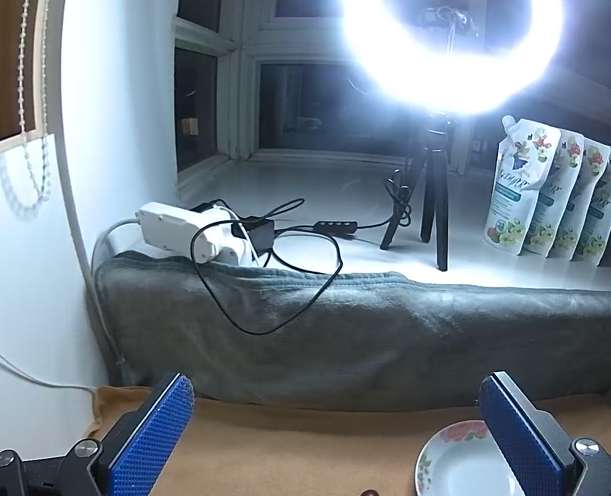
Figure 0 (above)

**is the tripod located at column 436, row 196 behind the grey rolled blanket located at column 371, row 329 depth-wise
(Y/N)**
Y

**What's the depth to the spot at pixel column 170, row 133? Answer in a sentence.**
As far as I can tell, the spot at pixel column 170, row 133 is 23.7 in from the camera.

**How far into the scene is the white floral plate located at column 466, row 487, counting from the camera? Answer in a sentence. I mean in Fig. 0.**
The depth of the white floral plate located at column 466, row 487 is 12.0 in.

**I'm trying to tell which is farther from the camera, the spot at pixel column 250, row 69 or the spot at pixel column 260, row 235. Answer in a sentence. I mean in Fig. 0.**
Checking the spot at pixel column 250, row 69 against the spot at pixel column 260, row 235, the farther from the camera turns out to be the spot at pixel column 250, row 69.

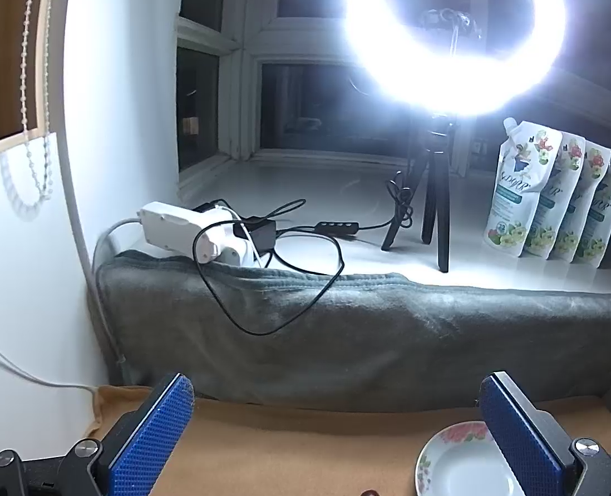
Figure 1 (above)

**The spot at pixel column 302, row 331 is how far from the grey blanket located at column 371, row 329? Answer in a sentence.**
The grey blanket located at column 371, row 329 and the spot at pixel column 302, row 331 sit about 3.0 in from each other.

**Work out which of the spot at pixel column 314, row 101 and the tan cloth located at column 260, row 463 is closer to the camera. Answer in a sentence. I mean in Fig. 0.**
The spot at pixel column 314, row 101 and the tan cloth located at column 260, row 463 differ in depth, and the closer of them is the tan cloth located at column 260, row 463.

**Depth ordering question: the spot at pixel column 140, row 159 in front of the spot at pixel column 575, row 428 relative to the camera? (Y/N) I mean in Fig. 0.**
N

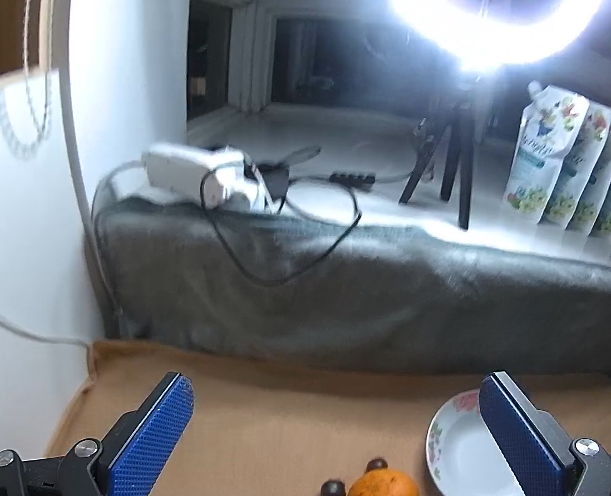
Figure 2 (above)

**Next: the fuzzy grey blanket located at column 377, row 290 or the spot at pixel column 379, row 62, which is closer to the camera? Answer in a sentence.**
Comparing the fuzzy grey blanket located at column 377, row 290 with the spot at pixel column 379, row 62, the nearer to the camera is the fuzzy grey blanket located at column 377, row 290.

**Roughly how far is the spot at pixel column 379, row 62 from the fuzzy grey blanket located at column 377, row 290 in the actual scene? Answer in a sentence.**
The straight-line distance between the spot at pixel column 379, row 62 and the fuzzy grey blanket located at column 377, row 290 is 34.5 in.

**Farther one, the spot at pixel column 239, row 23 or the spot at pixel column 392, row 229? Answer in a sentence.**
Of the spot at pixel column 239, row 23 and the spot at pixel column 392, row 229, the camera is farther from the spot at pixel column 239, row 23.

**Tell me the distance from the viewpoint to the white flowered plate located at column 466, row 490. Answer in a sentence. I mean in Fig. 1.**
The photo places the white flowered plate located at column 466, row 490 at a depth of 12.0 in.

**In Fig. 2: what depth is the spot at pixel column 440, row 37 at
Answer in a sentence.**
In camera coordinates, the spot at pixel column 440, row 37 has a depth of 12.4 in.

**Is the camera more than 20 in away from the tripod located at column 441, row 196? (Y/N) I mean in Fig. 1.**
N

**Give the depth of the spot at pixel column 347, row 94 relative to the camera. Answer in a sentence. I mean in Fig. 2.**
The estimated depth of the spot at pixel column 347, row 94 from the camera is 40.0 in.

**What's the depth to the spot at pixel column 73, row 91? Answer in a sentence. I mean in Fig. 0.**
The z-distance from the camera to the spot at pixel column 73, row 91 is 12.6 in.

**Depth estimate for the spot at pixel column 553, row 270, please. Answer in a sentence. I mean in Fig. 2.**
Measured from the camera, the spot at pixel column 553, row 270 is 12.9 in away.

